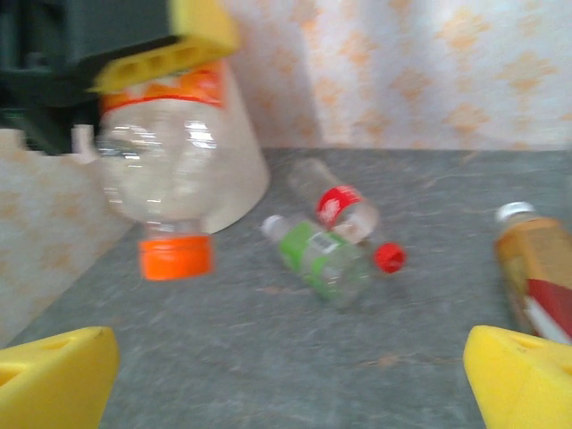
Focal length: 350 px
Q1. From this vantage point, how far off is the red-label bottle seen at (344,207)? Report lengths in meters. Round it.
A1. I'd say 0.41 m.

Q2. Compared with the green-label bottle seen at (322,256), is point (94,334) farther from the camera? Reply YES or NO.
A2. NO

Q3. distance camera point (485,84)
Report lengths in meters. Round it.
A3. 0.46 m, roughly.

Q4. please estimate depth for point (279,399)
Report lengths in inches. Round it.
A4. 13 in or so.

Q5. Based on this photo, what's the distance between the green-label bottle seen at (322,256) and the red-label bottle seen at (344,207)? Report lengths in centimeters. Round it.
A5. About 7 cm, straight-line.

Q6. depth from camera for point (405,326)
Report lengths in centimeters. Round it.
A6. I'd estimate 34 cm.

